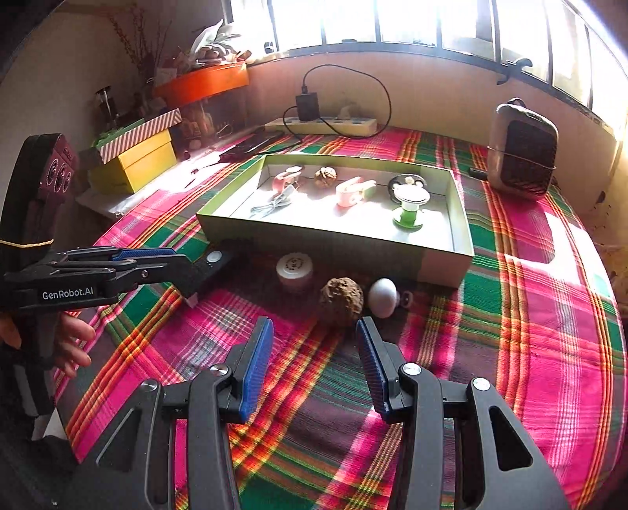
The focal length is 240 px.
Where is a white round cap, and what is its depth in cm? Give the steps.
Location: (295, 270)
Edges: (278, 276), (313, 267)
Size in the image = √((313 - 278)² + (276 - 267)²) = 36 px
True size ≈ 2.6 cm
Depth = focal length × true size / size in the image = 240 × 2.6 / 36 = 17.3 cm
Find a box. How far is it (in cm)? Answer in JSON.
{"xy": [360, 238], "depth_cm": 16.5}
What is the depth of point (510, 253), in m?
0.182
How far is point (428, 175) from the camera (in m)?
0.247
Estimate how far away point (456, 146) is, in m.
0.400
